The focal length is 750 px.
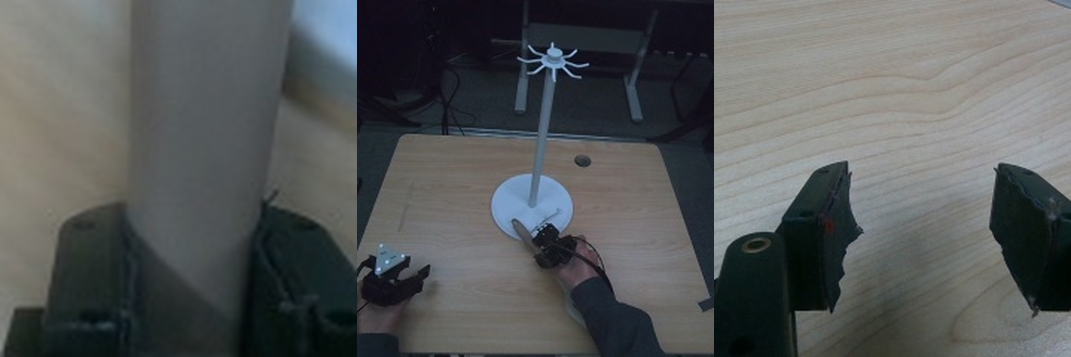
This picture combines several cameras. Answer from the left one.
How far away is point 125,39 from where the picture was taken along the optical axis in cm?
12.2

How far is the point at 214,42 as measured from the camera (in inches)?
2.85

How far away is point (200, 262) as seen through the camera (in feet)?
0.28

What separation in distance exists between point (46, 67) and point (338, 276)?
0.06m

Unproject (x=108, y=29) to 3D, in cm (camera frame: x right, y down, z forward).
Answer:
(-1.2, -2.4, 12.2)

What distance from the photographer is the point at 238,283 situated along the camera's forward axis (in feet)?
0.29

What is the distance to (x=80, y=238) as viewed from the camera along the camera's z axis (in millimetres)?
89

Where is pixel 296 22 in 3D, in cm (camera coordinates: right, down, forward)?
(1.7, -2.3, 11.6)

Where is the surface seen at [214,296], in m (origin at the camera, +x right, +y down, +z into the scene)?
(0.004, 0.014, 0.088)

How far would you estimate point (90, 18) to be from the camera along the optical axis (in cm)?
12.2

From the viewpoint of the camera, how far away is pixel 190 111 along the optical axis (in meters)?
0.08

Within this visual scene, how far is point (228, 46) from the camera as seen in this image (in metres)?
0.07

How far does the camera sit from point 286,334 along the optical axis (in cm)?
7.9
